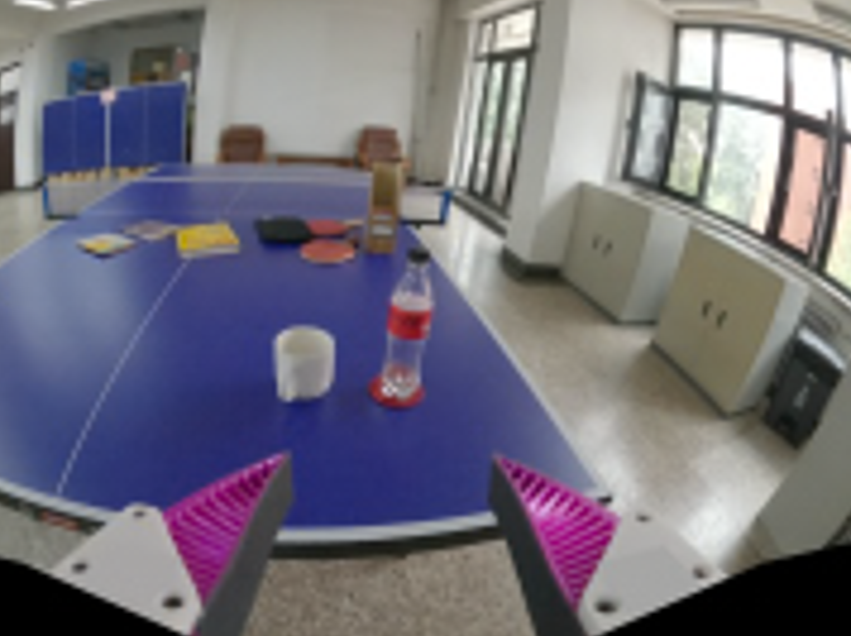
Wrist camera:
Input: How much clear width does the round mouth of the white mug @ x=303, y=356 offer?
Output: 8.2 cm
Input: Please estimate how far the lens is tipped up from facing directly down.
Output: 64 deg
